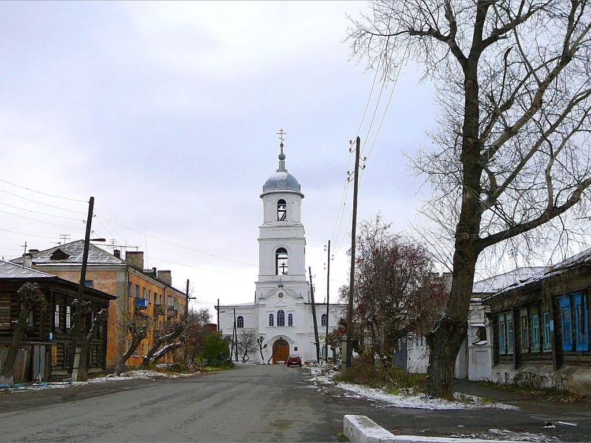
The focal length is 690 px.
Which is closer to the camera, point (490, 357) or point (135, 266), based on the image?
point (490, 357)

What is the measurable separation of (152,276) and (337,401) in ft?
135

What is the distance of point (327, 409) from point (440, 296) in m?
14.3

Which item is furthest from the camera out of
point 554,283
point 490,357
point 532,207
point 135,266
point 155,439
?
point 135,266

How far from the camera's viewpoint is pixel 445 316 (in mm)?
16500

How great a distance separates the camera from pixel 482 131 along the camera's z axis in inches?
628

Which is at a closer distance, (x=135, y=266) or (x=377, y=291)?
(x=377, y=291)

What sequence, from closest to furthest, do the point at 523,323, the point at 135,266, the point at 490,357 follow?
1. the point at 523,323
2. the point at 490,357
3. the point at 135,266

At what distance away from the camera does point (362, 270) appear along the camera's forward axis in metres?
32.1

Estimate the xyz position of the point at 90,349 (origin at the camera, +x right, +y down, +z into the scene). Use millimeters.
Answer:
(-12514, 7854, 42062)

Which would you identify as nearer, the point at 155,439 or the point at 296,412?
the point at 155,439

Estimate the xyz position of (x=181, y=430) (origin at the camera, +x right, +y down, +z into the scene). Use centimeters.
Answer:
(-192, 353, 1159)

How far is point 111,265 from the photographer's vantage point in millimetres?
49438

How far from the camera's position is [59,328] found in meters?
36.4

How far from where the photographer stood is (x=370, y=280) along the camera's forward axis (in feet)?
97.3

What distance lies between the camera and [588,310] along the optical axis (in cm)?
1808

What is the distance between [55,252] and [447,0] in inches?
1606

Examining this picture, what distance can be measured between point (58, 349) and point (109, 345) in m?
12.2

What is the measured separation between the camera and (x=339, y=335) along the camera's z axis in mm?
41656

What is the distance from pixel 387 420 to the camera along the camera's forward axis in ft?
43.4

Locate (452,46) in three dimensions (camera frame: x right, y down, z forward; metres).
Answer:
(3.74, -4.18, 16.42)

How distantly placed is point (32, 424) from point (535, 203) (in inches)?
434

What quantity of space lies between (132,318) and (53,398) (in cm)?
2175
